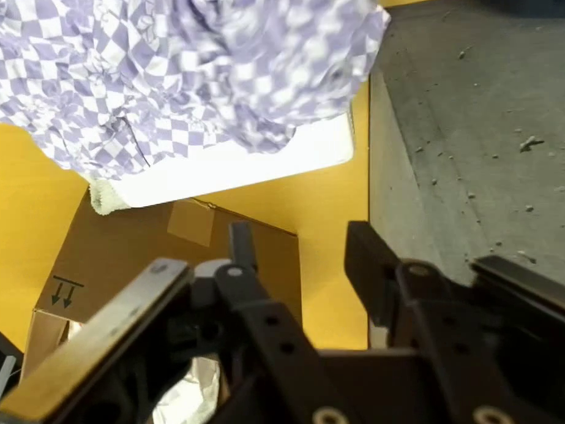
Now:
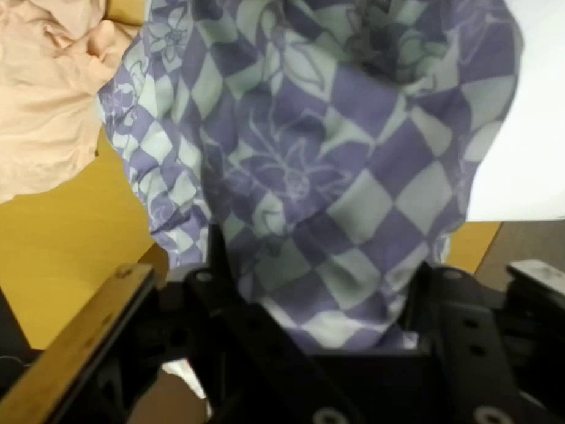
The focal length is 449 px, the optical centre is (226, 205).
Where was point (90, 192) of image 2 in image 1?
[0, 208]
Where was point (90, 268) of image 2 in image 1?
[34, 275]
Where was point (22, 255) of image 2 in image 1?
out of view
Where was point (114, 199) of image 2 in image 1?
[22, 211]
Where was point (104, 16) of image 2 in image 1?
out of view
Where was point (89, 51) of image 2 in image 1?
out of view
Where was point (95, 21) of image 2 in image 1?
out of view
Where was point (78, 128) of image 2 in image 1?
out of view
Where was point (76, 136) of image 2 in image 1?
out of view
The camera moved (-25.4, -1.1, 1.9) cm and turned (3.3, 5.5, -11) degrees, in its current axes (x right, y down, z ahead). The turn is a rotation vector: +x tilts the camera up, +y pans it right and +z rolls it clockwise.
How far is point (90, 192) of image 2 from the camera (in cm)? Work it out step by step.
In image 1: (0, 208)
Lens distortion: small
Corrected for the turn = (0, 208) rotated by (-3.3, -5.5, 11) degrees = (-55, 185)
Shift in x = -55 - 90 = -145 px
Pixels from centre = -55 - 226 = -281 px
Depth = (focal length × move right - pixels from centre × move ahead) / shift = (449 × (-25.4) - (-281) × 1.9) / (-145) = (-11404.6 - (-533.9)) / (-145) = -10870.7 / (-145) = 75.0 cm
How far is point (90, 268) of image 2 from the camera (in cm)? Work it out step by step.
In image 1: (34, 275)
Lens distortion: small
Corrected for the turn = (34, 275) rotated by (-3.3, -5.5, 11) degrees = (-34, 261)
Shift in x = -34 - 90 = -124 px
Pixels from centre = -34 - 226 = -260 px
Depth = (focal length × move right - pixels from centre × move ahead) / shift = (449 × (-25.4) - (-260) × 1.9) / (-124) = (-11404.6 - (-494)) / (-124) = -10910.6 / (-124) = 88.0 cm
